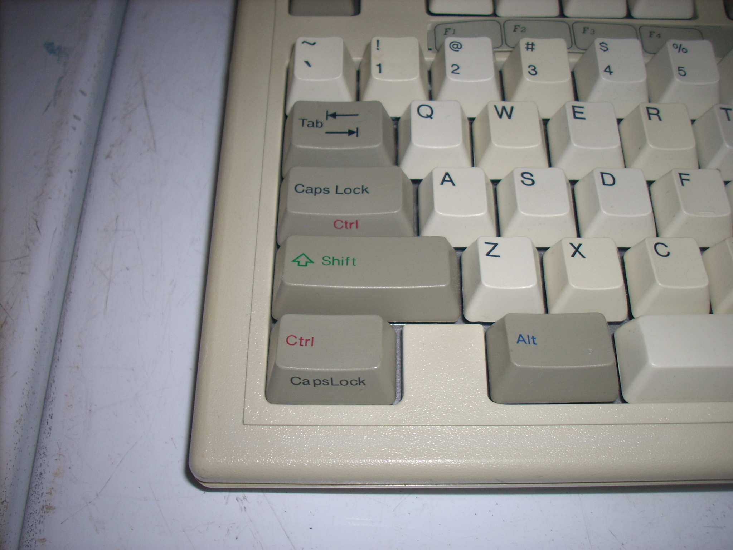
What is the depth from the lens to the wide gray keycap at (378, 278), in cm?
17.6
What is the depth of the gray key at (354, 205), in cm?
18.3
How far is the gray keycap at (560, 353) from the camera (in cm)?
16.8
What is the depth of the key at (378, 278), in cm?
17.6
